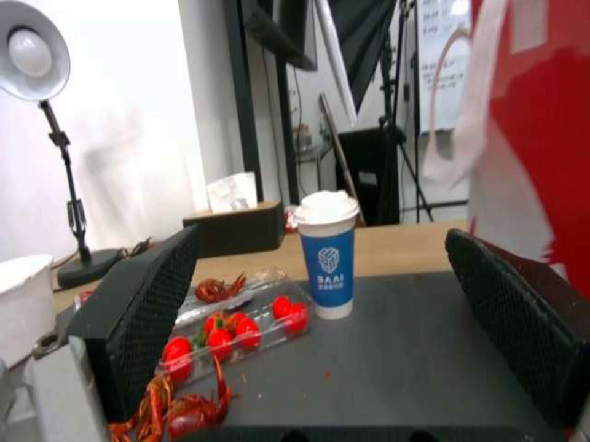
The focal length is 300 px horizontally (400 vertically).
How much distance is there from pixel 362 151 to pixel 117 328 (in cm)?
255.5

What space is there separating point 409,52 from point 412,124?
40.5 centimetres

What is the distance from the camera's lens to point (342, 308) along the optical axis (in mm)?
413

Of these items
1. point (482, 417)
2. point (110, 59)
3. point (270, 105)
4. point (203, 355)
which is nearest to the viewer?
point (482, 417)

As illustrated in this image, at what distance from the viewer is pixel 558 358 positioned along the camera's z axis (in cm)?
7.2

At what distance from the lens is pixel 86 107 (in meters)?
0.828

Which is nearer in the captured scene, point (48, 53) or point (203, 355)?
point (203, 355)

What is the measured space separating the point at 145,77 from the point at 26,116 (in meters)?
0.421

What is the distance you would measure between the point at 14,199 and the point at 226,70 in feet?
2.468

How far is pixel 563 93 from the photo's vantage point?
17.6cm

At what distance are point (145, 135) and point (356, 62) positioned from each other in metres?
0.792

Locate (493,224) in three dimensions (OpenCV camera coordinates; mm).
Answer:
(168, 1, 251)

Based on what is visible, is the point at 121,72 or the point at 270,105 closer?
the point at 121,72

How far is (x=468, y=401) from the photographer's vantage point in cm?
26.8

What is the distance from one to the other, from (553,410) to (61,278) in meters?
0.877

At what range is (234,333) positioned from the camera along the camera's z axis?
37.5 cm

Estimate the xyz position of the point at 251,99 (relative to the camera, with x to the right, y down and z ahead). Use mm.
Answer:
(-131, -272, 873)

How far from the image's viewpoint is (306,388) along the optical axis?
31.3 centimetres

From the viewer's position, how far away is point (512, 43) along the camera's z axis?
0.199 m

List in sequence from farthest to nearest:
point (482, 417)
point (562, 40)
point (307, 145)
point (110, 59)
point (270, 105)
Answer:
point (307, 145), point (270, 105), point (110, 59), point (482, 417), point (562, 40)

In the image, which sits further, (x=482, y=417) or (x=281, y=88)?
(x=281, y=88)

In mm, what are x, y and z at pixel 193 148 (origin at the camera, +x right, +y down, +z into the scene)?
(-267, -147, 775)

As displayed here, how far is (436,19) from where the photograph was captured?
6.779 ft
